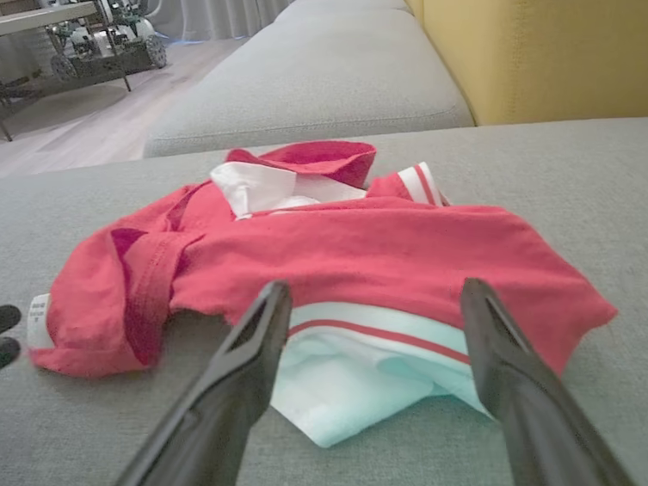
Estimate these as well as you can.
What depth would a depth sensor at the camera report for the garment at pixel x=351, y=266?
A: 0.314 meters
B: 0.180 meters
B: 0.180 meters
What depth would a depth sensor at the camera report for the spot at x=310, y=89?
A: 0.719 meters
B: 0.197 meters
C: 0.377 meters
A: 0.719 meters
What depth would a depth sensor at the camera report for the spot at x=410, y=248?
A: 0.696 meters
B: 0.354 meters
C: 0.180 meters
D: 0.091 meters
C: 0.180 meters
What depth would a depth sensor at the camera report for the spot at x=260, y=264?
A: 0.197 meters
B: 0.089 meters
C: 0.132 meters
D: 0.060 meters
A: 0.197 meters
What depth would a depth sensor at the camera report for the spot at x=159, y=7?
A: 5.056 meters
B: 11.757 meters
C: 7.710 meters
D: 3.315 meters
D: 3.315 meters
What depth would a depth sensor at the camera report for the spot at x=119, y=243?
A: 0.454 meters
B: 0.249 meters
B: 0.249 meters
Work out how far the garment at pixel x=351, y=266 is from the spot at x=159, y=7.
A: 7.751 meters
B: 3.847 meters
B: 3.847 meters
